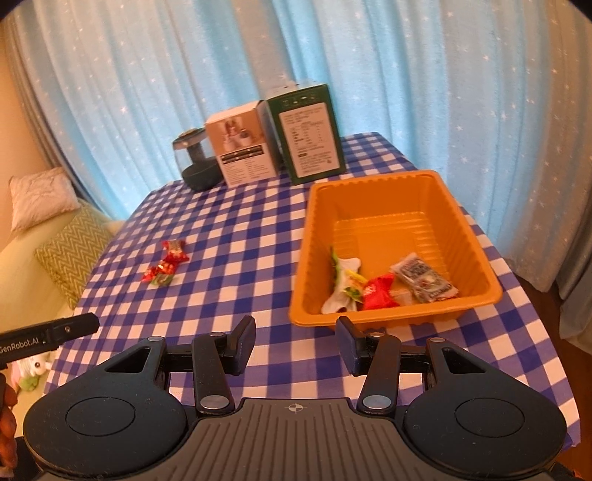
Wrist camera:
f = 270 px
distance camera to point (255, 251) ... 46.7 cm
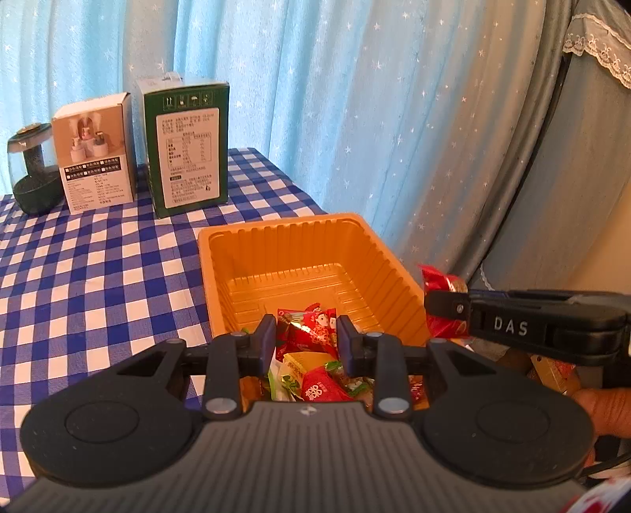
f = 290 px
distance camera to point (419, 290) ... 29.8 cm
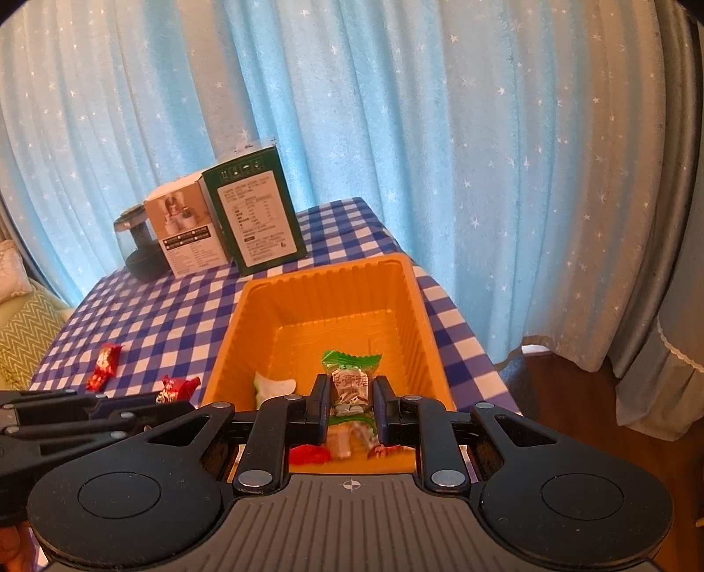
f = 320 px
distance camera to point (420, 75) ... 60.7 cm
